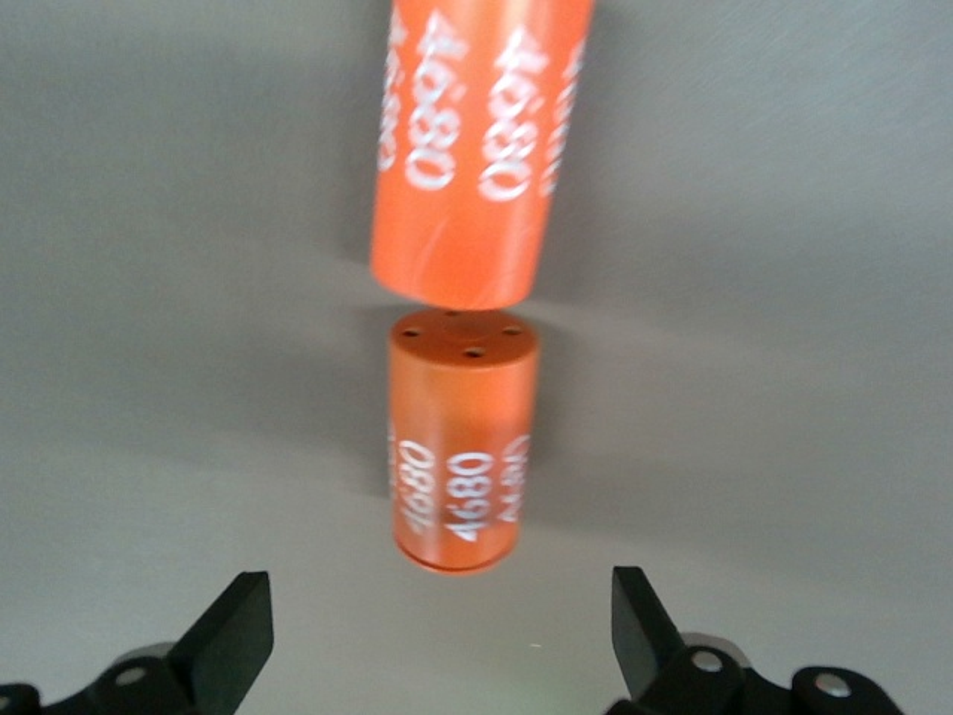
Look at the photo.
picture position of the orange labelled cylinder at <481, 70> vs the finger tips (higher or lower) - higher
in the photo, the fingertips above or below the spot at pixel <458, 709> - above
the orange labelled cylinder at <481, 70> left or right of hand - right
